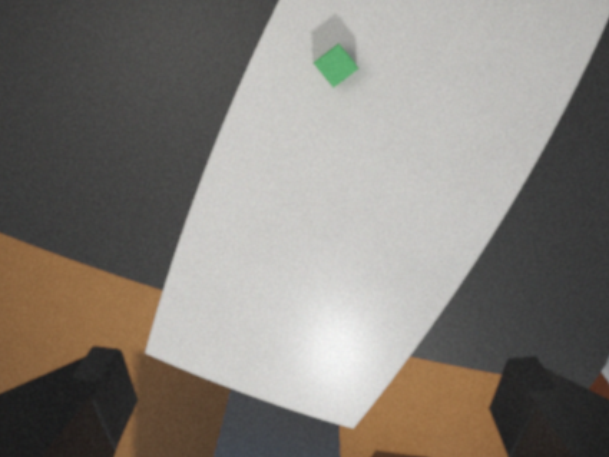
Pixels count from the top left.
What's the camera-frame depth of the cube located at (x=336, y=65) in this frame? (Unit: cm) 23.5
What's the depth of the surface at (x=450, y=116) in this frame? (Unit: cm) 26.2
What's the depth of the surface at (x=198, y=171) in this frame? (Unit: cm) 28.5
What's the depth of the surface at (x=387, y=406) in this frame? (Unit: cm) 127.1
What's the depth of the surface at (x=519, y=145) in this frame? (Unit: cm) 26.6
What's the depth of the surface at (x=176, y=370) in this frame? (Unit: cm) 124.3
